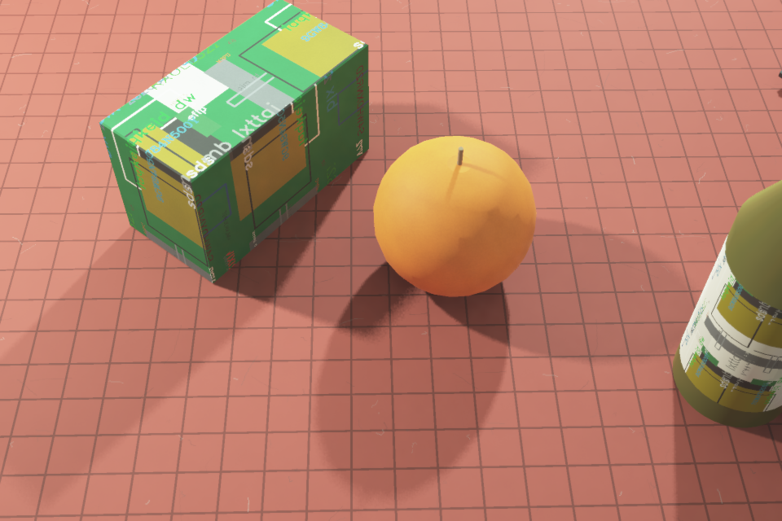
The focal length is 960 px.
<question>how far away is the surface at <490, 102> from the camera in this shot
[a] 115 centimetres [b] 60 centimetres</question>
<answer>[b] 60 centimetres</answer>
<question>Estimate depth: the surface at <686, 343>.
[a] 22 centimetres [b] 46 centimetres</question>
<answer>[b] 46 centimetres</answer>
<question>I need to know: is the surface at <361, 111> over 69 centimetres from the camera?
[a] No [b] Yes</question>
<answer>[a] No</answer>
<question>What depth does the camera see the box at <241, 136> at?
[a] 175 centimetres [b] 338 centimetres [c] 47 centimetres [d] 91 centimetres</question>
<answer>[c] 47 centimetres</answer>
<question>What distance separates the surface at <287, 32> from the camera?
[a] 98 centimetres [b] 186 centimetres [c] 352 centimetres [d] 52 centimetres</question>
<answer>[d] 52 centimetres</answer>
